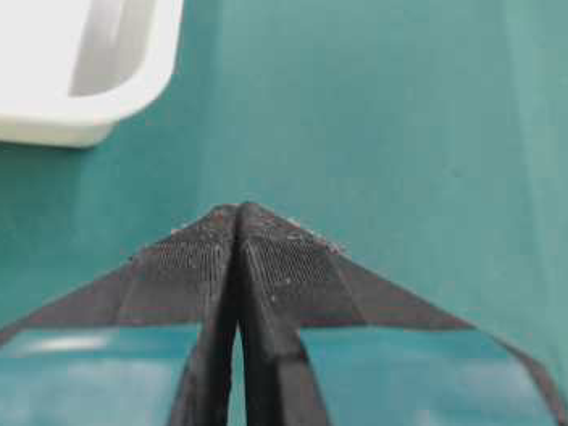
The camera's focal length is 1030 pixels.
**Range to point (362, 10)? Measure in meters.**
0.388 m.

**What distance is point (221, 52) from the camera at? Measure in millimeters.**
365 mm.

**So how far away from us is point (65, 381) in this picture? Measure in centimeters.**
8.1 cm.

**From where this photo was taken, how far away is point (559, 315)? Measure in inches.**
12.2 in.

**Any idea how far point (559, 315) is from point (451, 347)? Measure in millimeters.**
232 mm.

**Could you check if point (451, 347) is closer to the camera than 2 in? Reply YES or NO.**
NO.

